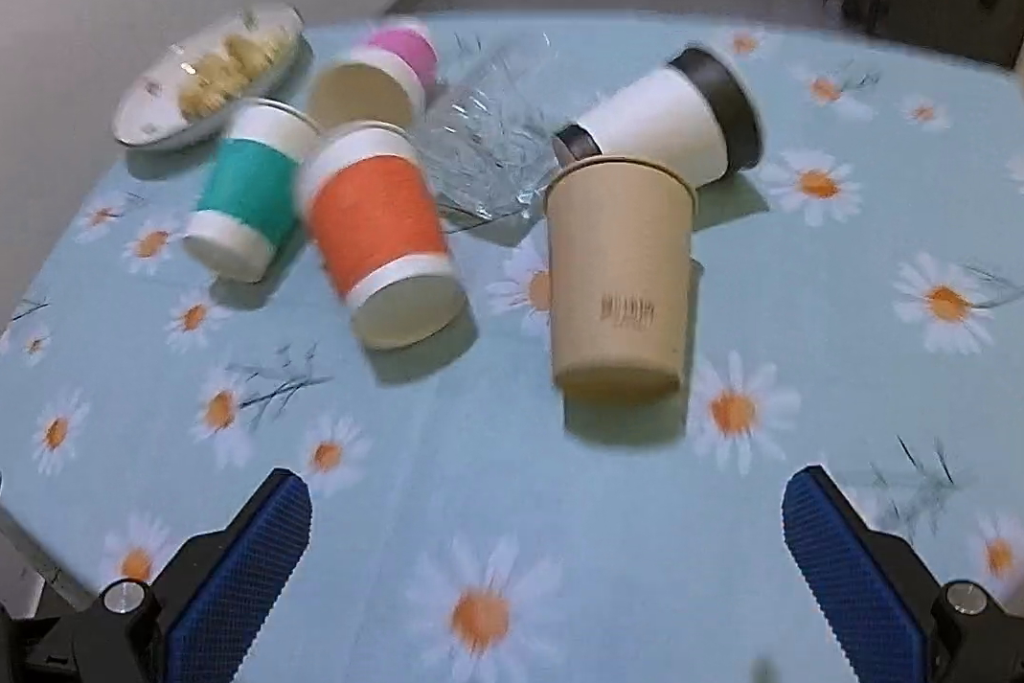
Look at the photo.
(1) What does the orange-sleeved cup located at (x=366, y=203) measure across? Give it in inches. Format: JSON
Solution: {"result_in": 2.2}
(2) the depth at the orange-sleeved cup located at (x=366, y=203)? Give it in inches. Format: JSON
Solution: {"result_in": 10.0}
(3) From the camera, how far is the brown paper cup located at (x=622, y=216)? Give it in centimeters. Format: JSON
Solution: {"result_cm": 23.0}
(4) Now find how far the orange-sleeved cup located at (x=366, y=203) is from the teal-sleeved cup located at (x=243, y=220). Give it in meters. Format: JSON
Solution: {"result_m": 0.091}
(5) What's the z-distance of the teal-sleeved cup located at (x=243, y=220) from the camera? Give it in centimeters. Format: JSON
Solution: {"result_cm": 28.9}
